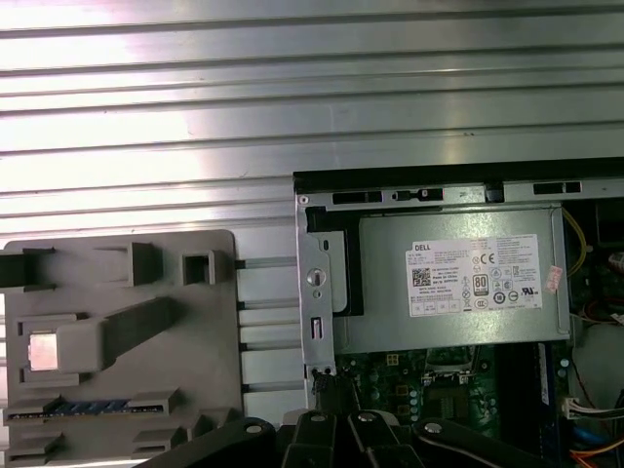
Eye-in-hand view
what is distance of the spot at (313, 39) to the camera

384 millimeters

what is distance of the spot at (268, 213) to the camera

377 millimeters

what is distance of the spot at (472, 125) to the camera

385 millimeters

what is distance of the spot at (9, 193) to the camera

374 millimeters

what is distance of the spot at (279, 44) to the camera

383 millimeters

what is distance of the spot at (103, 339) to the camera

229 millimeters

